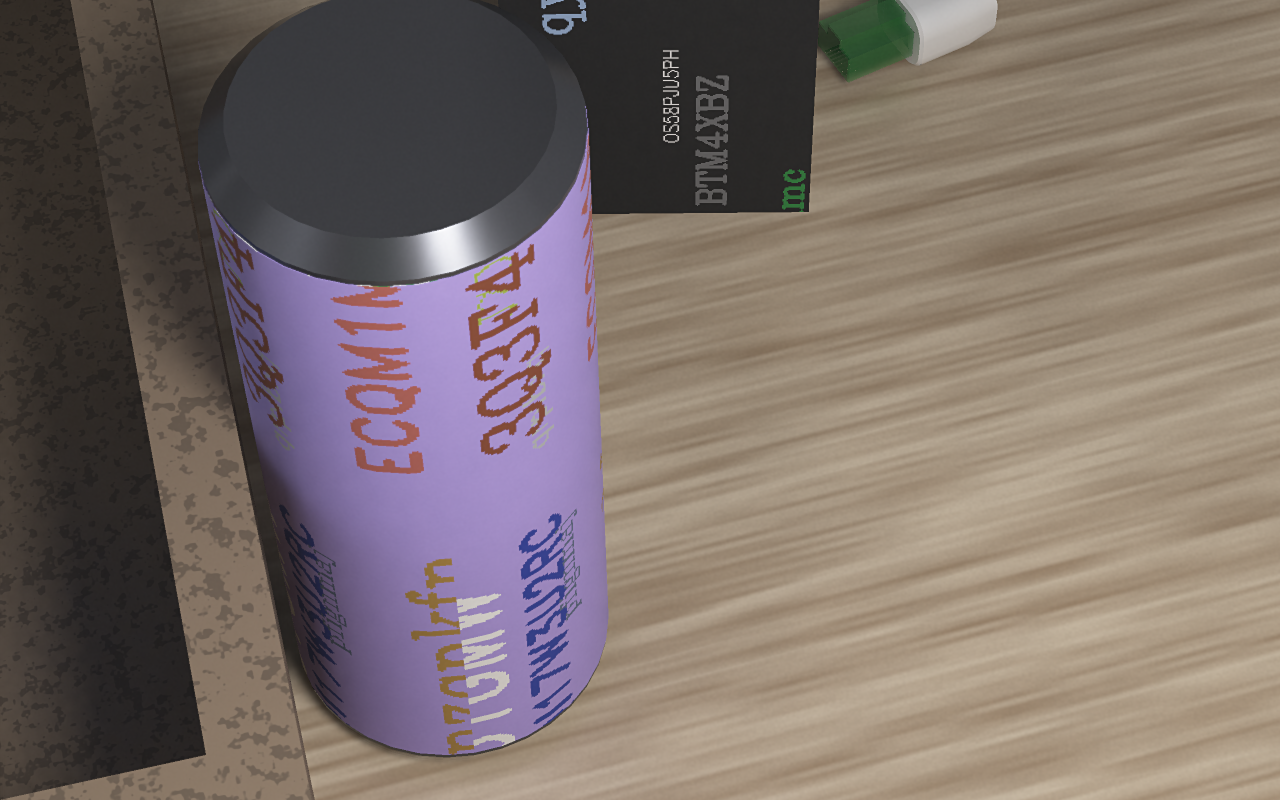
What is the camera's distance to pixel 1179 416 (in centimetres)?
52.7

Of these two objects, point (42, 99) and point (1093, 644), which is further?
point (42, 99)

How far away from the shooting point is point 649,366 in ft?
1.755

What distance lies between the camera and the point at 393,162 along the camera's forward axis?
38.8 cm

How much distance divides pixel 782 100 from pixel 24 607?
0.162m

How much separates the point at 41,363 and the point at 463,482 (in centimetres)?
14.2

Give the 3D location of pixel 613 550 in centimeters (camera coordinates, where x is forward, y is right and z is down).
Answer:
(51.1, -0.5, 2.6)

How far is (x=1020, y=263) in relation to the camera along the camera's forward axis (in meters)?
0.548

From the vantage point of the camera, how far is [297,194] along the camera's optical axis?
38.5 cm

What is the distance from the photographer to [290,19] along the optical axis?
1.324 ft

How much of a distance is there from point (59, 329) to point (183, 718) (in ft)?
0.289

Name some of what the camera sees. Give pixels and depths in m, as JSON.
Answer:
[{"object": "can", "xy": [419, 359], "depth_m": 0.395}]

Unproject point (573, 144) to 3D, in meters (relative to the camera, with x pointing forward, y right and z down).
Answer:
(0.393, -0.009, -0.034)

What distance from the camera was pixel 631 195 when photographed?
551 millimetres

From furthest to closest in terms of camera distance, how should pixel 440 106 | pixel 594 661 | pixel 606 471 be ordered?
pixel 606 471 → pixel 594 661 → pixel 440 106

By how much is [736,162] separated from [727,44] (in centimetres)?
3.2

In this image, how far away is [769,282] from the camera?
54.6 cm

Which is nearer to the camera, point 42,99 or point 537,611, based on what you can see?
point 537,611
